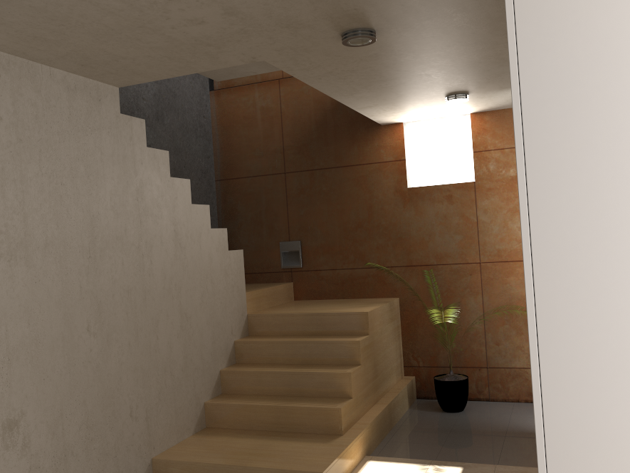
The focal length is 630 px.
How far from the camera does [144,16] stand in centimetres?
272

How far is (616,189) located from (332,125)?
15.2 feet

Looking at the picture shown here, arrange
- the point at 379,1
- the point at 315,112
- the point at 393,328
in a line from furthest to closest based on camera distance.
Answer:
the point at 315,112
the point at 393,328
the point at 379,1

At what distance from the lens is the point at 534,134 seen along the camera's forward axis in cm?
160

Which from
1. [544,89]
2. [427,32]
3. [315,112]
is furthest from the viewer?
[315,112]

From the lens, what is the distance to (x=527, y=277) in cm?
161

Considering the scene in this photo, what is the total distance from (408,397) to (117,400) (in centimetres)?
270

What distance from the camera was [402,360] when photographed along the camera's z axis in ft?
19.0

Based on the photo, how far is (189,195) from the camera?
455cm

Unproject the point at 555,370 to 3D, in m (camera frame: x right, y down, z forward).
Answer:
(0.60, 0.34, 1.59)

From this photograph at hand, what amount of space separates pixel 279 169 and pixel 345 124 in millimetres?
798

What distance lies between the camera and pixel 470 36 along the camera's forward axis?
3346 millimetres

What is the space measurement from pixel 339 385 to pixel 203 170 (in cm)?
283

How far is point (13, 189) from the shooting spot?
121 inches

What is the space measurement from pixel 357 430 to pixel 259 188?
9.33 ft

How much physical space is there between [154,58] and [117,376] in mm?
1837

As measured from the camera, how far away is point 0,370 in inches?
116

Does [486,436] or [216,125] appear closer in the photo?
[486,436]

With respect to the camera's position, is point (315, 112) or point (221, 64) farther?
point (315, 112)

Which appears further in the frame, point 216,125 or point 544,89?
point 216,125

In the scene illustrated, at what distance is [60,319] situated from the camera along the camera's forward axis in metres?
3.32

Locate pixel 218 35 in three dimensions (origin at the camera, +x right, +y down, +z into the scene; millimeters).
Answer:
(-469, -974, 3043)

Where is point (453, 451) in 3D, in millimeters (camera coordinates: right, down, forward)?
(947, 1473, 4360)
